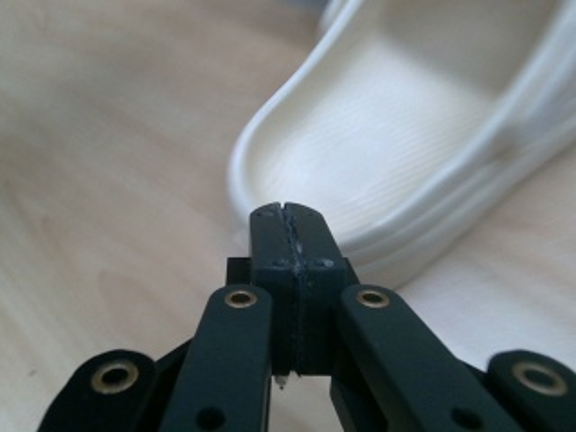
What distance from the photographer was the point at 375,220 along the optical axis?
17.8 cm

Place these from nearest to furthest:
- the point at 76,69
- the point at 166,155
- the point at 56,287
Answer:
1. the point at 56,287
2. the point at 166,155
3. the point at 76,69

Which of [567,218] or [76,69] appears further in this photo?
[76,69]

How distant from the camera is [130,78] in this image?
0.26 meters

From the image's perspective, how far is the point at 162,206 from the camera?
20.6 cm

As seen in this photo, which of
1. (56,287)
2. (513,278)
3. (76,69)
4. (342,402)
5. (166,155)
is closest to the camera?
(342,402)

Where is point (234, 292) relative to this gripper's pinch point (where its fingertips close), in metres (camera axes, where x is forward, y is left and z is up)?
(-0.039, 0.008, -0.008)

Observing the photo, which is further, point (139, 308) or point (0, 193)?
point (0, 193)

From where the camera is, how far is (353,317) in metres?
0.07

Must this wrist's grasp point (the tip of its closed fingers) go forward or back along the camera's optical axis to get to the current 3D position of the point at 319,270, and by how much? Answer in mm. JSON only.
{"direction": "back", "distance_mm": 34}

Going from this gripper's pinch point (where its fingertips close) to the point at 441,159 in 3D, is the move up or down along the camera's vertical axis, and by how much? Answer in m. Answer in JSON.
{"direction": "up", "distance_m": 0.033}

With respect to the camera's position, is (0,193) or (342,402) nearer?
(342,402)

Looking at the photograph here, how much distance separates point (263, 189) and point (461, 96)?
111 mm

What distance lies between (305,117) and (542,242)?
0.396ft

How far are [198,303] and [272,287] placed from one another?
108 millimetres

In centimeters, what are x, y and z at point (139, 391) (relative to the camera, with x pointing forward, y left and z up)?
(5.2, 2.1, -2.4)

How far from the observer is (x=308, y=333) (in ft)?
0.26

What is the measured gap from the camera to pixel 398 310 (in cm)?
7.1

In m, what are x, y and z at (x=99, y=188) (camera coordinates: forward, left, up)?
(0.220, 0.110, 0.016)

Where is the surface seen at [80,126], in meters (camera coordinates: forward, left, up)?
(0.246, 0.138, 0.059)

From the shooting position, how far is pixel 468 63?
216 mm

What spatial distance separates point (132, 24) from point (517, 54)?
0.26 metres

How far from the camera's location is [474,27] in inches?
8.49

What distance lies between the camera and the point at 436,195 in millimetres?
168

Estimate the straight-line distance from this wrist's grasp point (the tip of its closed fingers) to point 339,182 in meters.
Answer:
0.09

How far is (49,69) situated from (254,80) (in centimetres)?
17.1

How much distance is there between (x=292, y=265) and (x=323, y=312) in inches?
0.44
